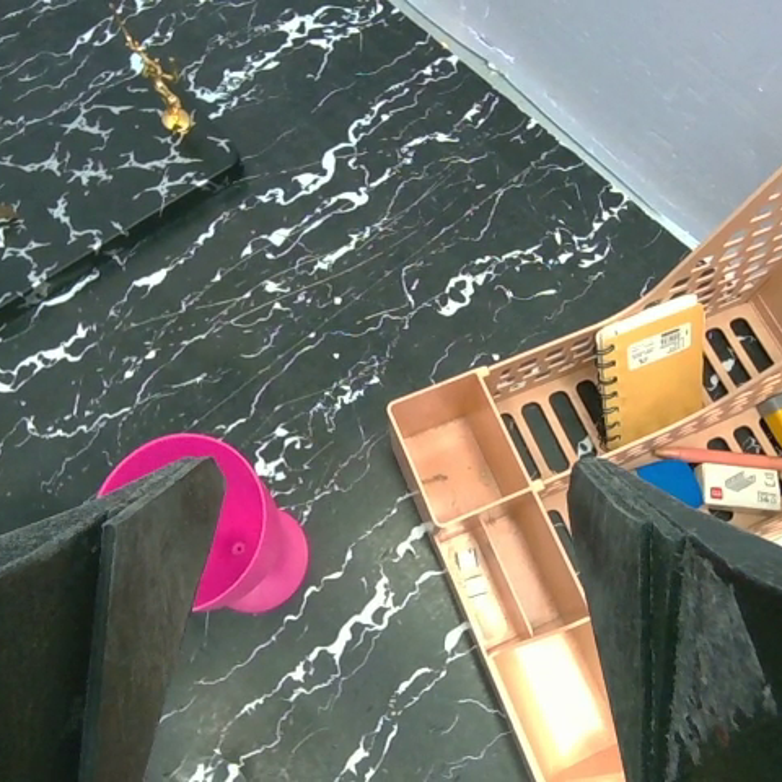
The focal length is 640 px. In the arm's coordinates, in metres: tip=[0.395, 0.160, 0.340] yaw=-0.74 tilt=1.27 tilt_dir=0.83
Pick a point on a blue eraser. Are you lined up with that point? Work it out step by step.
Blue eraser: at (673, 476)
Going straight down, the gripper lands at: (402, 594)
Offset right in the picture ≈ 0.191 m
Offset up in the picture ≈ 0.076 m
Picture right, in the arm's axes = (cos(yaw), sin(yaw)) = (cos(-0.74), sin(-0.74)) = (0.738, -0.674)
Picture up, in the arm's axes = (-sin(yaw), cos(yaw)) = (0.674, 0.738)
Move = offset right × picture right + offset up × picture up = 0.191 × (0.738, -0.674) + 0.076 × (0.674, 0.738) = (0.192, -0.073) m
New position = tip + move = (0.395, 0.160) + (0.192, -0.073) = (0.587, 0.087) m
Length of the move = √(0.192² + (-0.073)²) = 0.205 m
Lined up (within 0.02 m)? 0.205 ≥ 0.02, so no
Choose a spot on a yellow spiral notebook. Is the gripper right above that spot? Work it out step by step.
Yellow spiral notebook: at (652, 359)
Going straight down, the gripper lands at: (402, 594)
Offset right in the picture ≈ 0.171 m
Offset up in the picture ≈ 0.147 m
Picture right, in the arm's axes = (cos(yaw), sin(yaw)) = (cos(-0.74), sin(-0.74)) = (0.738, -0.674)
Picture up, in the arm's axes = (-sin(yaw), cos(yaw)) = (0.674, 0.738)
Move = offset right × picture right + offset up × picture up = 0.171 × (0.738, -0.674) + 0.147 × (0.674, 0.738) = (0.225, -0.007) m
New position = tip + move = (0.395, 0.160) + (0.225, -0.007) = (0.620, 0.153) m
Length of the move = √(0.225² + (-0.007)²) = 0.225 m
Lined up (within 0.02 m)? 0.225 ≥ 0.02, so no
